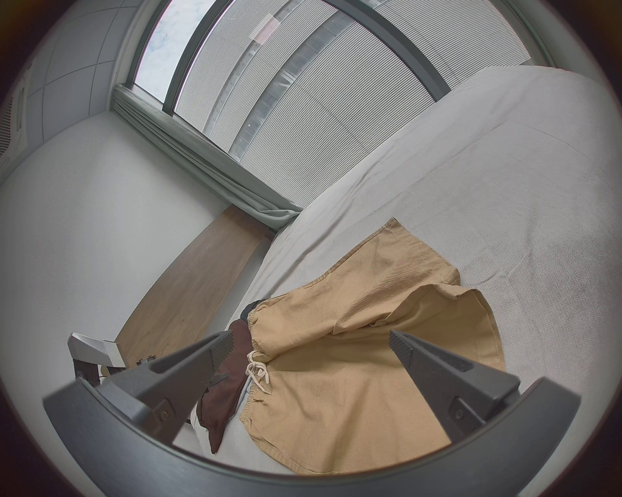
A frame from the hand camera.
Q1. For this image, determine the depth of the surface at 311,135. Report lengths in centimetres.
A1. 101.0

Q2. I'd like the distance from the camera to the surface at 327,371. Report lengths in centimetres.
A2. 22.2

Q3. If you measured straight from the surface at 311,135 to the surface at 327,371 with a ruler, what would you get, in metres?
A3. 1.246

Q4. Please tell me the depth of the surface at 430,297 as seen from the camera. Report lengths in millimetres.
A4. 141

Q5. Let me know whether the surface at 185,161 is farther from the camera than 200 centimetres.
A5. no

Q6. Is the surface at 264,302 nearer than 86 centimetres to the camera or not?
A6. yes

